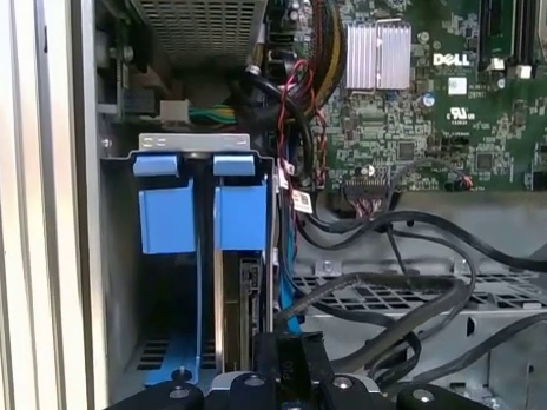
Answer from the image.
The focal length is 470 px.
Tell me the distance between the camera and the motherboard located at (463, 75). I need it in meters.
=> approx. 0.336 meters
Compare the depth of the disk located at (242, 215) and the finned silver heatsink located at (377, 53). Which is farther?
=> the finned silver heatsink
What's the straight distance from the finned silver heatsink located at (377, 53) over to the disk located at (242, 215) in meters?
=> approx. 0.188 meters
Of the two, pixel (303, 209) and the grey drive cage located at (190, 141), which one is farther back?
=> pixel (303, 209)
What depth does the camera see pixel (191, 1) at in meters?
=> approx. 0.177 meters
Hey, which is nearer the camera, pixel (457, 290) or pixel (150, 94)?
=> pixel (150, 94)
